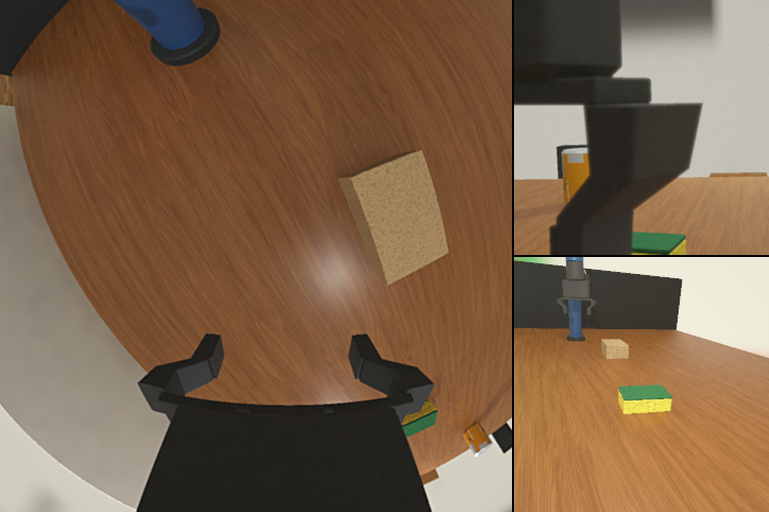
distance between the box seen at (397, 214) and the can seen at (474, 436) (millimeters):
849
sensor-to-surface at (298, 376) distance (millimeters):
338
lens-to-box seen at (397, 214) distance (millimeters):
201
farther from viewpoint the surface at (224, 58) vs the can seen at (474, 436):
can seen at (474, 436)
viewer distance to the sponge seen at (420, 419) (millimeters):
319
